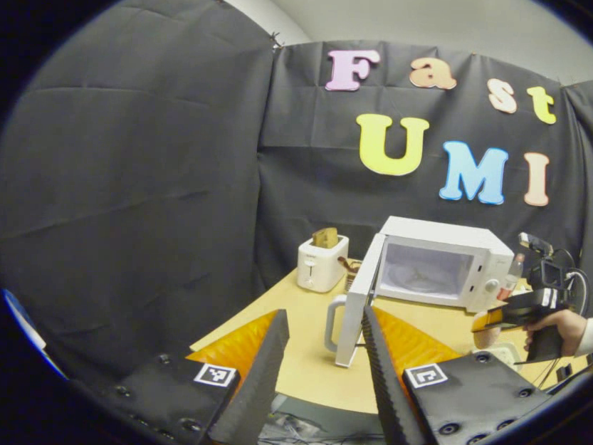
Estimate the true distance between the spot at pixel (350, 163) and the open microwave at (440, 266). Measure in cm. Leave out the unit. 68.7
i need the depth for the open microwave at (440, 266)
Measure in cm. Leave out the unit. 66.6
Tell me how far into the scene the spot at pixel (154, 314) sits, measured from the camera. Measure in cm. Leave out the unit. 70.0
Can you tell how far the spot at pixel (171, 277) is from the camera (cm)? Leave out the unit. 78.1
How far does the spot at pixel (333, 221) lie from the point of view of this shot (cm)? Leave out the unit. 115.4
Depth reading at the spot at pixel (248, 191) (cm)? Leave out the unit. 112.6
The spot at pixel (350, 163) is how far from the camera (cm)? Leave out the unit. 105.8
